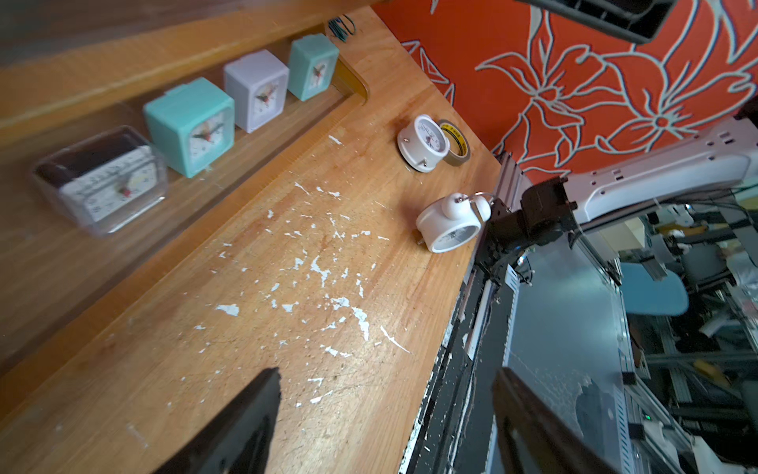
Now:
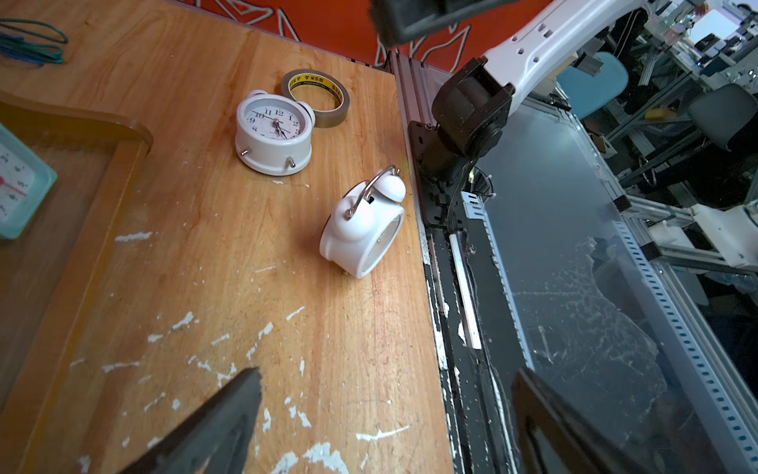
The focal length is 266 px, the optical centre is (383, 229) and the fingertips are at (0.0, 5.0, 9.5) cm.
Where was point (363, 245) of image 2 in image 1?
[449, 225]
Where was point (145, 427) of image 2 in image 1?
[297, 223]
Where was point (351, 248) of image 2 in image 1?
[442, 223]
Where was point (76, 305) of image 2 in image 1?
[309, 146]
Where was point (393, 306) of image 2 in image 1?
[433, 284]
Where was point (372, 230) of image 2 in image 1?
[461, 220]
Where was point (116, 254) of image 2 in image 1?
[323, 140]
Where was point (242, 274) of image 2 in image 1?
[369, 197]
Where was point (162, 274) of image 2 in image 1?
[336, 165]
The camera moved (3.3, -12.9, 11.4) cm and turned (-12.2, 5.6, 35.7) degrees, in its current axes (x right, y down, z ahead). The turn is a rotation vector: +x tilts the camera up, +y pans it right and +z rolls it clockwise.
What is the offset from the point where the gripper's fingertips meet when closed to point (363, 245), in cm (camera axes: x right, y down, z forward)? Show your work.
Match in image 1: (449, 225)
Lens distortion: small
Without the rotation = (449, 225) rotated by (12.2, -5.6, -35.7) degrees = (393, 140)
Parallax in y = 140 − 245 = -105 px
Pixels from centre = 140 − 229 = -89 px
Depth = (focal length × move down − pixels from centre × move ahead) / parallax = (266 × (-12.9) − (-89) × 11.4) / (-105) = (-3431.4 − (-1014.6)) / (-105) = -2416.8 / (-105) = 23.0 cm
Right of the camera = (x − centre x) × depth / focal length = (363 − 383) × 23.0 / 266 = -1.7 cm
Down from the camera = (y − centre y) × depth / focal length = (245 − 229) × 23.0 / 266 = 1.4 cm
From the fingertips = (right, down, depth) − fingertips = (-1.7, 1.4, 23.0) − (0.0, 5.0, 9.5) = (-1.7, -3.6, 13.5) cm
Between the fingers? no
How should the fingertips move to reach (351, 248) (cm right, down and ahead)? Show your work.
Match in image 1: (442, 223)
Lens distortion: small
Without the rotation = (442, 223) rotated by (12.2, -5.6, -35.7) degrees = (386, 143)
Parallax in y = 143 − 248 = -105 px
Pixels from centre = 143 − 229 = -86 px
Depth = (focal length × move down − pixels from centre × move ahead) / parallax = (266 × (-12.9) − (-86) × 11.4) / (-105) = (-3431.4 − (-980.4)) / (-105) = -2451 / (-105) = 23.3 cm
Right of the camera = (x − centre x) × depth / focal length = (351 − 383) × 23.3 / 266 = -2.8 cm
Down from the camera = (y − centre y) × depth / focal length = (248 − 229) × 23.3 / 266 = 1.7 cm
From the fingertips = (right, down, depth) − fingertips = (-2.8, 1.7, 23.3) − (0.0, 5.0, 9.5) = (-2.8, -3.3, 13.8) cm
Between the fingers? no
